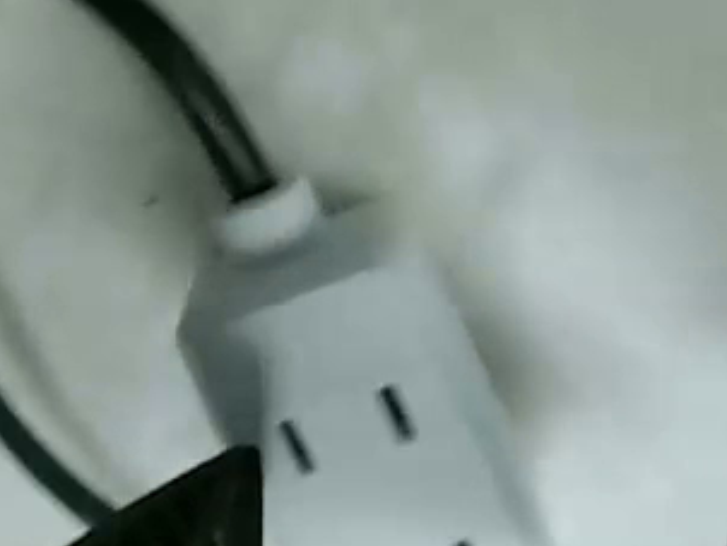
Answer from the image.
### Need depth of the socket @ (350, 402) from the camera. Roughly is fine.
Roughly 119 mm

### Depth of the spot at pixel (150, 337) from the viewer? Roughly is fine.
Roughly 137 mm

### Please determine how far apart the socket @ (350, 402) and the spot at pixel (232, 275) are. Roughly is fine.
Roughly 20 mm

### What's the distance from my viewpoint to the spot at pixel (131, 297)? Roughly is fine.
Roughly 135 mm

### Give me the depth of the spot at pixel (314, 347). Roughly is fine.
Roughly 116 mm

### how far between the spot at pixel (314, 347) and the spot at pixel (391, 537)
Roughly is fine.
Roughly 27 mm

